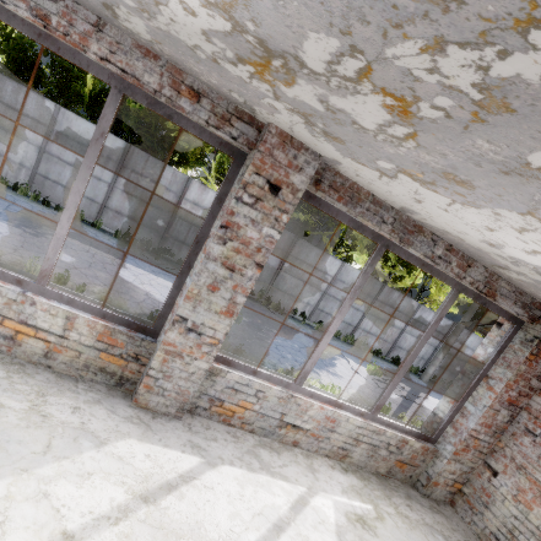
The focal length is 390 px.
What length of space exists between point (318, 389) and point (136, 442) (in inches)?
334

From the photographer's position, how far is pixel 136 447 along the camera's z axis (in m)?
3.48

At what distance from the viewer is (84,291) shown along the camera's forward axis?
9.40 metres

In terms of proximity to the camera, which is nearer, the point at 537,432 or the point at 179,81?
the point at 179,81

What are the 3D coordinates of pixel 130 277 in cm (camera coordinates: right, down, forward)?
(-460, 29, 1260)

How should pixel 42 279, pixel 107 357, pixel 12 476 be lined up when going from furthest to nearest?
pixel 107 357, pixel 42 279, pixel 12 476

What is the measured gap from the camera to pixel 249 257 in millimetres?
4022

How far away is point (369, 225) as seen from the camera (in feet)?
14.8

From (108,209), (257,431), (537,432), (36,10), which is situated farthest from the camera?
(108,209)

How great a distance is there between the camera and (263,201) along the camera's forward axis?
3924 millimetres

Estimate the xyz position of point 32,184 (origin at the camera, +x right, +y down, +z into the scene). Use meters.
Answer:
(-9.98, -3.50, 16.31)

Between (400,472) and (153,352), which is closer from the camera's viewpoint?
(153,352)

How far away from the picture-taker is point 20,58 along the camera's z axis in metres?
18.4

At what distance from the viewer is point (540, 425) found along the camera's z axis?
5.40 m

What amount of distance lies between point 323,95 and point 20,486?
3274 mm

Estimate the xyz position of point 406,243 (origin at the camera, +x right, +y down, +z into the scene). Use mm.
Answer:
(1547, -276, 4705)

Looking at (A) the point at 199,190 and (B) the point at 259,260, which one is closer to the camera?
(B) the point at 259,260

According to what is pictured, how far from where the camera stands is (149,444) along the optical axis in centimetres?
360

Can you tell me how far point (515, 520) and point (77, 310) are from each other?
6090 millimetres

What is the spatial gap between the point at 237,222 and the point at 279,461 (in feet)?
9.41

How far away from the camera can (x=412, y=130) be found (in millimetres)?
2308

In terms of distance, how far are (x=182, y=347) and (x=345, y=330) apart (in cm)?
1904

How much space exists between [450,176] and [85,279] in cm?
994
